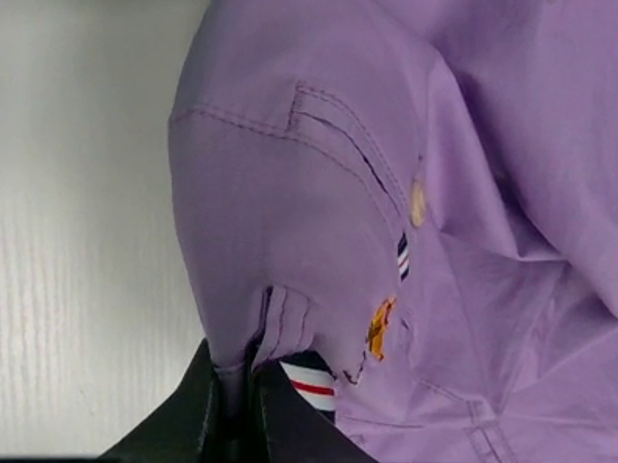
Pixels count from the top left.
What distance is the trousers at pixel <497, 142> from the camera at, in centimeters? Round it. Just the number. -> 27
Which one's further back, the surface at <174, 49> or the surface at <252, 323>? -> surface at <174, 49>
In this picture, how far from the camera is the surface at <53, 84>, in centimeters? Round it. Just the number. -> 28
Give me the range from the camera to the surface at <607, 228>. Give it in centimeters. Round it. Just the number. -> 27
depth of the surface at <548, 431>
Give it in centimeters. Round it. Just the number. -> 32
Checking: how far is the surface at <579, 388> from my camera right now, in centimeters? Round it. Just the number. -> 31
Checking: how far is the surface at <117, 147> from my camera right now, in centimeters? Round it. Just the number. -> 28
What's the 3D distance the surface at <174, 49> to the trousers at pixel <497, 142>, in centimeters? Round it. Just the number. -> 15
